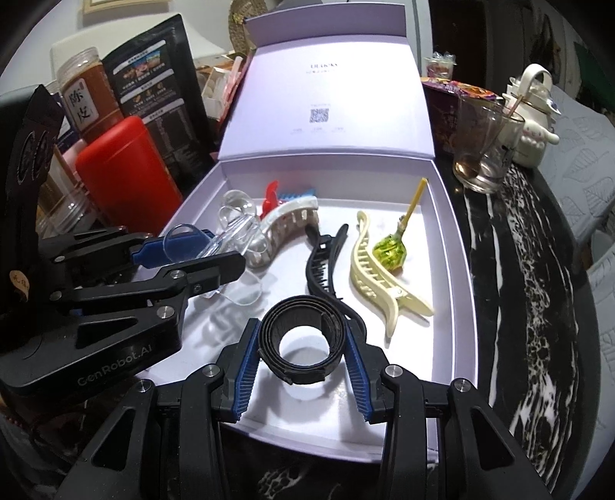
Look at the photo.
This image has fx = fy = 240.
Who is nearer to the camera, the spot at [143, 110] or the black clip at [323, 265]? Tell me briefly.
The black clip at [323, 265].

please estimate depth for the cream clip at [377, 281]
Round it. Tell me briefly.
6 inches, roughly.

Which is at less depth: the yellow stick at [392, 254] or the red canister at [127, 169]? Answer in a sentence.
That would be the yellow stick.

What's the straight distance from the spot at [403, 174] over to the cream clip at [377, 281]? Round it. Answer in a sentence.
I'd say 4 inches.

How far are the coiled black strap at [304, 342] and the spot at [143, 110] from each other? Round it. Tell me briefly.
Roughly 14 inches in a straight line.

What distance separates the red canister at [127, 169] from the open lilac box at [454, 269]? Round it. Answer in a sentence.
The distance is about 12 inches.

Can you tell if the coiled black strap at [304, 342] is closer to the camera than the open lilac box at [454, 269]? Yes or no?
No.

